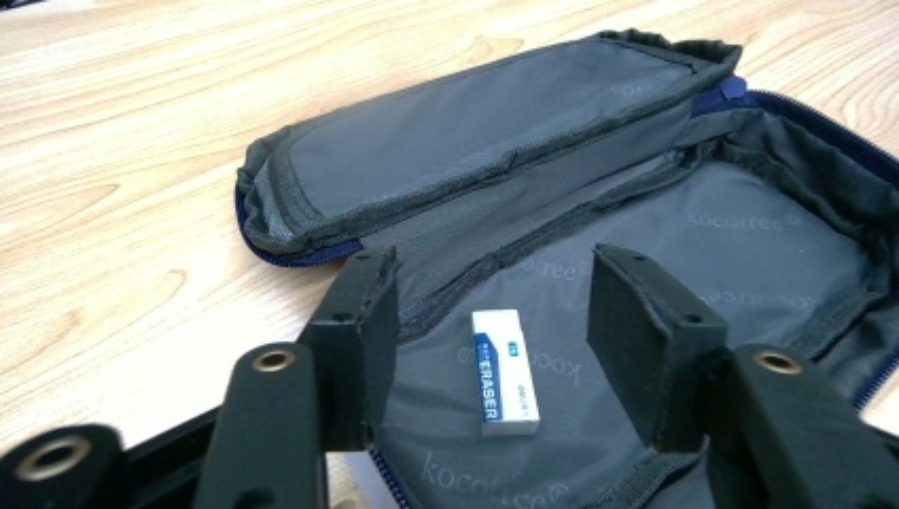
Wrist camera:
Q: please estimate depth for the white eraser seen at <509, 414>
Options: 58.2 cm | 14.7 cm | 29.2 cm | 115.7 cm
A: 14.7 cm
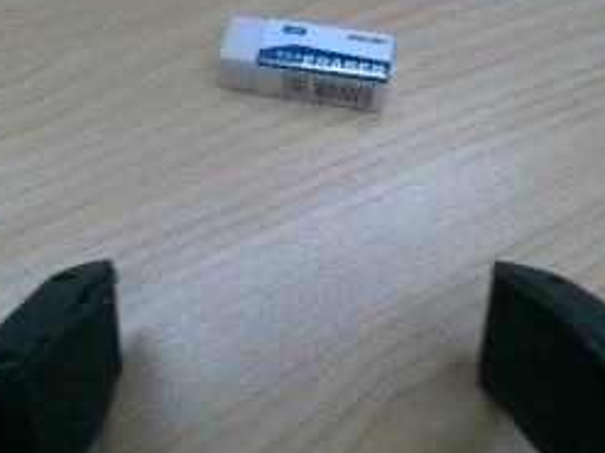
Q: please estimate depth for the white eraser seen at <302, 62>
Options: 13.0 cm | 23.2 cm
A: 13.0 cm
